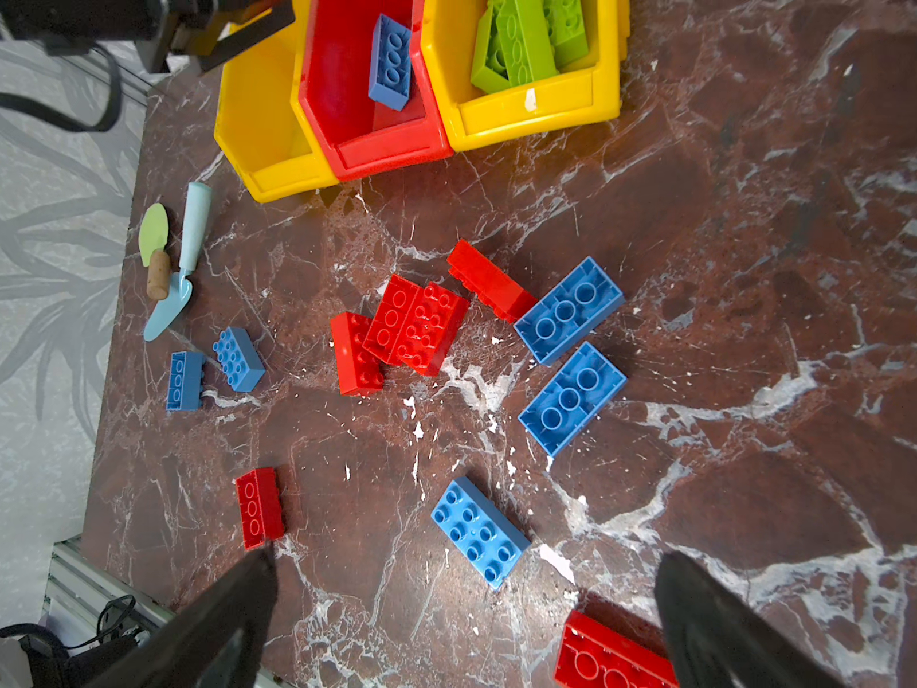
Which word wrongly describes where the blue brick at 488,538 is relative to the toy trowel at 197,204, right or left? Left.
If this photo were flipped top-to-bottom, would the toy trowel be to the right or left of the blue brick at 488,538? Left.
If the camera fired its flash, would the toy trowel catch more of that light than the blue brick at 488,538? No.
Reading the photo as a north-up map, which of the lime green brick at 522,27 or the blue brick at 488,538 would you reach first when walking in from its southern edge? The blue brick.
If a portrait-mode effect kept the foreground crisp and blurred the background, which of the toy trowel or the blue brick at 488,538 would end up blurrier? The toy trowel.
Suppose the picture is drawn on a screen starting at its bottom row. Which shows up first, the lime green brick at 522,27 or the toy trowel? The toy trowel.
